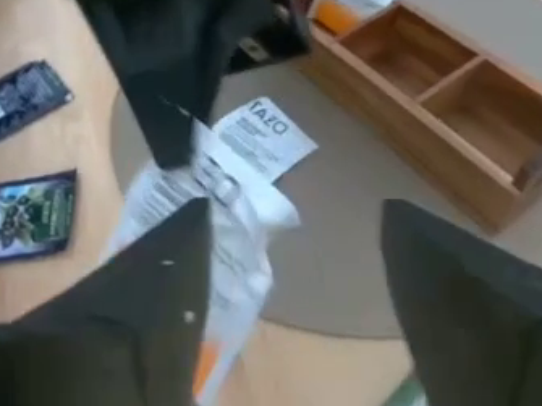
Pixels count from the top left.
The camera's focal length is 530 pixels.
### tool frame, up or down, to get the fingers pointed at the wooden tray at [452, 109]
In the gripper frame, the vertical direction toward the wooden tray at [452, 109] is down.

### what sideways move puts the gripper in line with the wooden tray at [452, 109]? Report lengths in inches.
Taken left-right from the claw, the wooden tray at [452, 109] is located 5.0in to the right.

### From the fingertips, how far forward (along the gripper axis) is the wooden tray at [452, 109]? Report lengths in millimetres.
The forward distance from the fingertips along the tool axis to the wooden tray at [452, 109] is 251mm.

